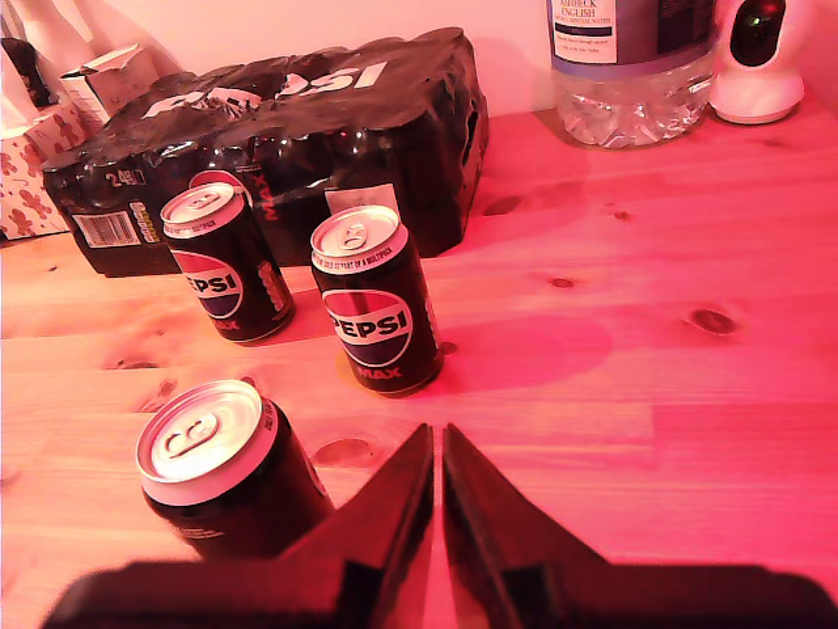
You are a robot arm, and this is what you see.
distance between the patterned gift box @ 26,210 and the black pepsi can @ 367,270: 23.6 in.
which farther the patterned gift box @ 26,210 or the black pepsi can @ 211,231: The patterned gift box.
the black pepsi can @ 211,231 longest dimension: 4.9 in.
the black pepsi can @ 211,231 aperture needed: 2.5 in.
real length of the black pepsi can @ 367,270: 4.9 in.
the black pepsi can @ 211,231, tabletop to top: 4.5 in.
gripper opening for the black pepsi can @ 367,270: 2.4 in.
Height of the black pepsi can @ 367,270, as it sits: 4.5 in.
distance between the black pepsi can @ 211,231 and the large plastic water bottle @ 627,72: 15.3 in.
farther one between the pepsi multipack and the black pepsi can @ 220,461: The pepsi multipack.
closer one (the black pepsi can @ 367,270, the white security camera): The black pepsi can.
